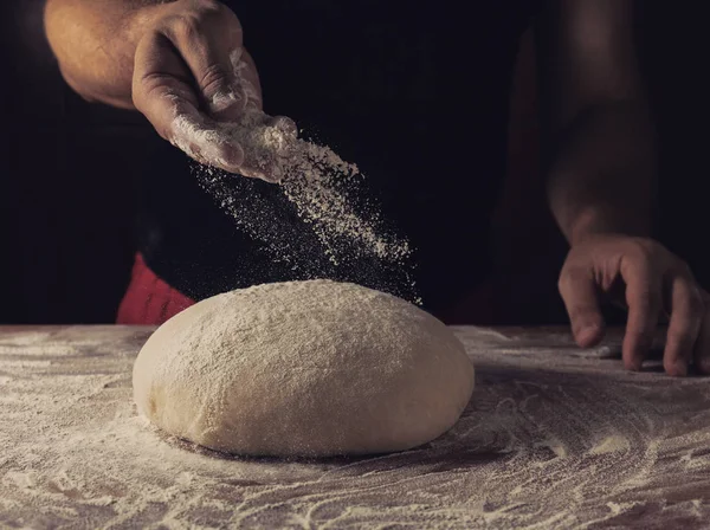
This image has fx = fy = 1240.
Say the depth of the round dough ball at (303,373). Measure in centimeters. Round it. About 90 cm
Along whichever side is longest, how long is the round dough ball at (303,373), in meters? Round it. About 0.25 m
